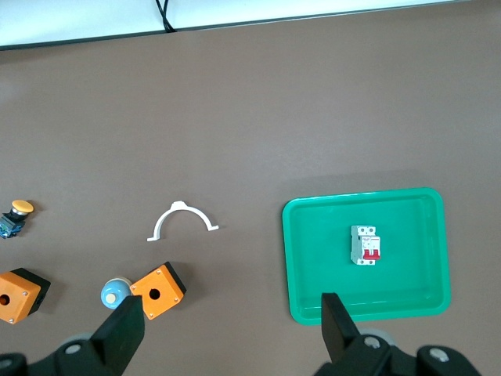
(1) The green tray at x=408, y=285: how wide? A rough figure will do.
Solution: approximately 0.33 m
